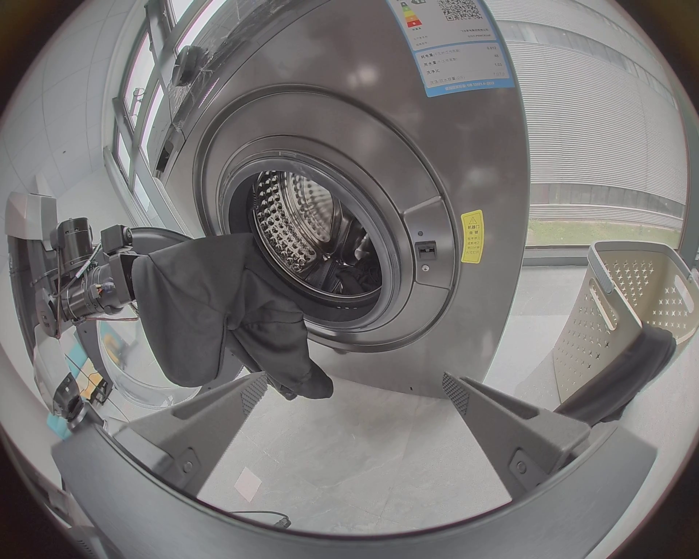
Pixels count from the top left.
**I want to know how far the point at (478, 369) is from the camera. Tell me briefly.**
Depth: 11.0 inches.

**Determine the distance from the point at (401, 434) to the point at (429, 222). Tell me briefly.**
About 20.5 inches, straight-line.

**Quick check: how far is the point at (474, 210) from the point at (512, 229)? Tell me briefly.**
Best guess: 1.6 inches.

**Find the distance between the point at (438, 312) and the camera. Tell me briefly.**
9.2 inches from the camera.

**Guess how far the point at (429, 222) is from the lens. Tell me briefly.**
Close to 6.7 inches.

